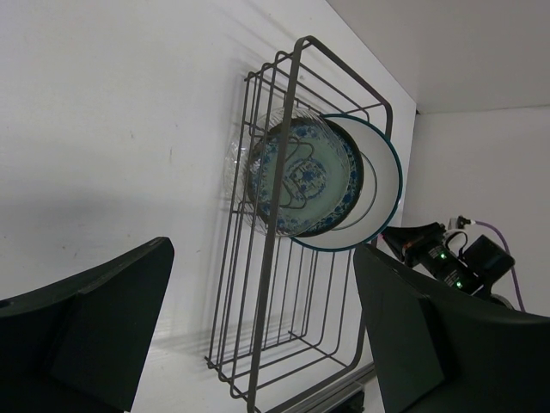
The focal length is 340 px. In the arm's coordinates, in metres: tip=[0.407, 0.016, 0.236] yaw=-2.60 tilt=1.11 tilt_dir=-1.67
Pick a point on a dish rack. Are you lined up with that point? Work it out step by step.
Dish rack: at (289, 323)
Spot straight below the gripper: (72, 214)
Gap right in the image ~ 0.319 m
Gap up in the image ~ -0.203 m
Image right, in the arm's axes = (cos(yaw), sin(yaw)) = (cos(-2.60), sin(-2.60)) = (-0.857, -0.516)
Image up, in the arm's axes = (-sin(yaw), cos(yaw)) = (0.516, -0.857)
Move = gap right * image right + gap up * image up = 0.319 * (-0.857, -0.516) + (-0.203) * (0.516, -0.857) = (-0.378, 0.009) m
Goal = tip + move = (0.407, 0.016) + (-0.378, 0.009) = (0.029, 0.025) m
Length of the move = sqrt((-0.378)**2 + 0.009**2) = 0.378 m
Lined up (within 0.02 m)? 0.378 >= 0.02, so no
